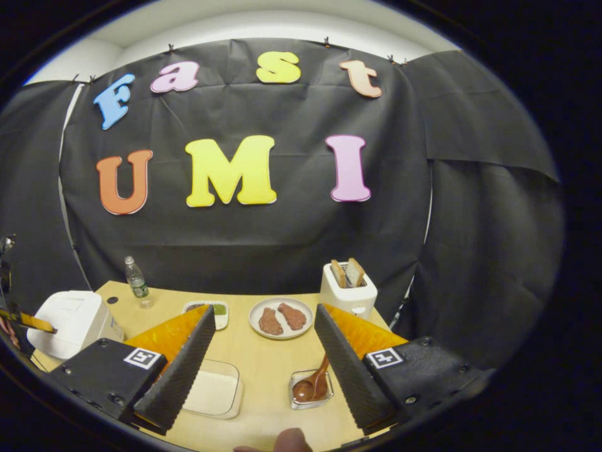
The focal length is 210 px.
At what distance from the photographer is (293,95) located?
2.389 ft

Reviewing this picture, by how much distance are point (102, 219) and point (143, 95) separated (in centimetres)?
71.0

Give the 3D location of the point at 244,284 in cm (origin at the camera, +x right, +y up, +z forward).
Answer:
(-23.3, -28.6, 81.0)

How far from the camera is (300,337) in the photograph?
51.1 cm

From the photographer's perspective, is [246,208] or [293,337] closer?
[293,337]

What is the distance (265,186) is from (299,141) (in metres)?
0.258

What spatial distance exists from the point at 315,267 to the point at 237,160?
0.600 m

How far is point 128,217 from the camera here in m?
0.646

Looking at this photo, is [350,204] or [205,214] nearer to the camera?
[205,214]

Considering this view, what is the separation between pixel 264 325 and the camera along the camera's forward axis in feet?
1.774

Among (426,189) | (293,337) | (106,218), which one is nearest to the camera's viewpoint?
(293,337)

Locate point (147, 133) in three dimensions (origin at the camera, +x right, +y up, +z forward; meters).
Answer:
(-0.631, 0.467, 0.592)

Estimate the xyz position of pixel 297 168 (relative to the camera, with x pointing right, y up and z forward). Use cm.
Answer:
(-0.8, 26.1, 78.8)

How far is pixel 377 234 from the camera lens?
2.944ft

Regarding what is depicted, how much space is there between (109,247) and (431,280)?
5.272 ft

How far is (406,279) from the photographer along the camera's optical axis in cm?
98.3

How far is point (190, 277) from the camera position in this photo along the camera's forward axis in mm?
757

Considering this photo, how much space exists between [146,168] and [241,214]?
0.483 m

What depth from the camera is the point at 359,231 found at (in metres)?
0.878

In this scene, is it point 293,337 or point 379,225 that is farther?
point 379,225

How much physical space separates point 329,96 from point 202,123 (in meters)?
0.587

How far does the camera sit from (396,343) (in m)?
0.085

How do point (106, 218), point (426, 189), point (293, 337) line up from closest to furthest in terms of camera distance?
point (293, 337) → point (106, 218) → point (426, 189)
